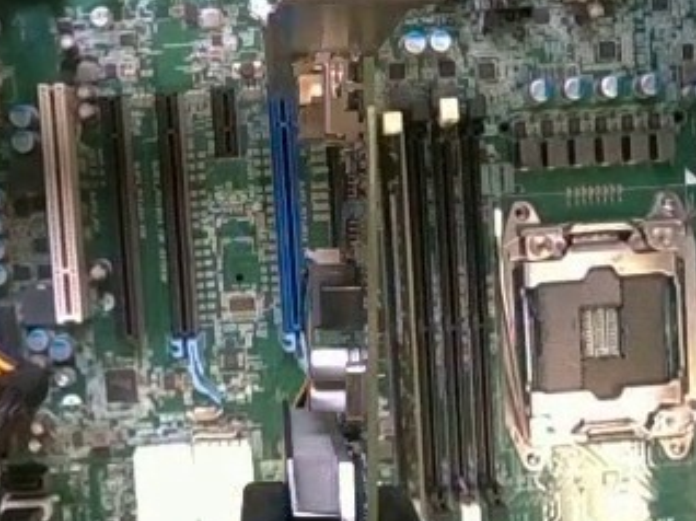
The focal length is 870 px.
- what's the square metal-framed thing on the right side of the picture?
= it's a cpu socket with its metal retention frame.
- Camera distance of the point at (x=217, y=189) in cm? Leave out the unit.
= 32
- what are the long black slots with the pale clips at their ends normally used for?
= holding ram sticks
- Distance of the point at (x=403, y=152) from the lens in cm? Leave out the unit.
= 32
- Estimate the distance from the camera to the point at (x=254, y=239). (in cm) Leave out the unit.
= 32
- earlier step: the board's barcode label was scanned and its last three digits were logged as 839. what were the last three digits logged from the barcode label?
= 839
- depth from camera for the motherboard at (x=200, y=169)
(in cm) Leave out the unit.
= 32
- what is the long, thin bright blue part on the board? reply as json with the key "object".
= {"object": "expansion slot"}
